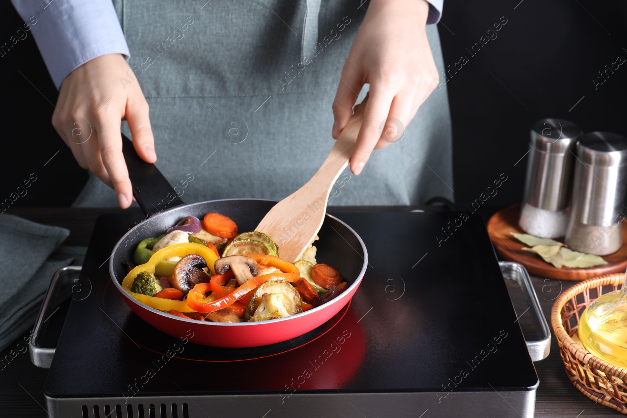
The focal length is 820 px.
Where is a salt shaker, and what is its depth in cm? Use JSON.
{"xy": [548, 178], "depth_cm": 88.5}
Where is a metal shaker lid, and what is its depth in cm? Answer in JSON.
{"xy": [554, 135], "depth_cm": 86.9}
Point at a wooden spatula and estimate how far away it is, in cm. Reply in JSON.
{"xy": [310, 197], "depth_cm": 76.9}
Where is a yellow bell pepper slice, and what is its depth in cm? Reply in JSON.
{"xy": [153, 265], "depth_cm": 70.7}
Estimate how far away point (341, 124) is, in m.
0.830
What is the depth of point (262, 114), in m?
1.031
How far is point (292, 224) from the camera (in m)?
0.764
